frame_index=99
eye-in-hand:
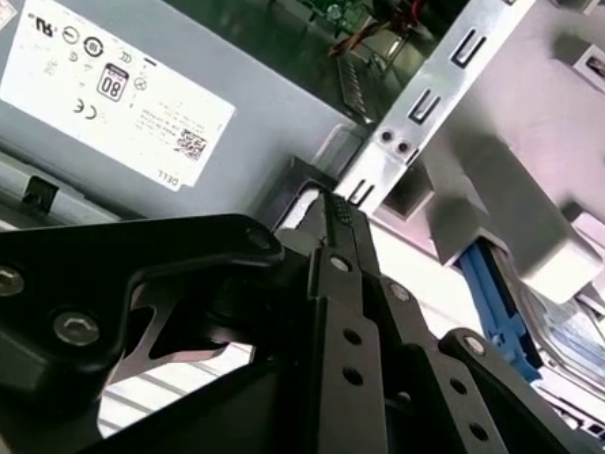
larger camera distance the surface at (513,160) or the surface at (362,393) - the surface at (513,160)
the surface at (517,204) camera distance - 11.3 in
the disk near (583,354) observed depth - 11.5 in
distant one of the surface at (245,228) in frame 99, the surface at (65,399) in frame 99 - the surface at (245,228) in frame 99
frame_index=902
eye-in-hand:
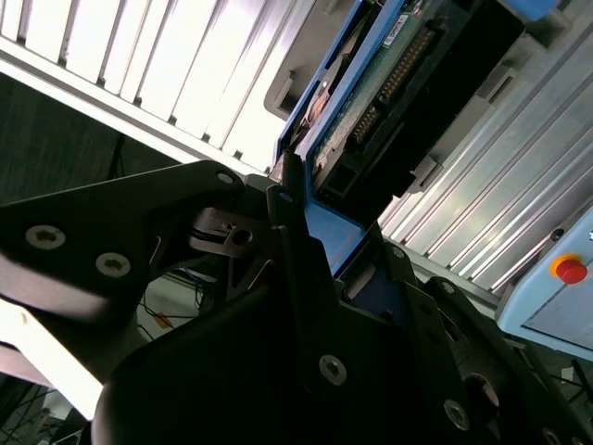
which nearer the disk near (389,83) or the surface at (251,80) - the disk near (389,83)
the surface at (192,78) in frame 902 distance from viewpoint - 14.8 in
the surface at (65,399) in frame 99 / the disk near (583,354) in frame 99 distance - 11.6 in
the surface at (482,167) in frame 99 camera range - 13.8 in
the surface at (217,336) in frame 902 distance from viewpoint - 2.7 in
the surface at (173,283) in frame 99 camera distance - 3.8 in
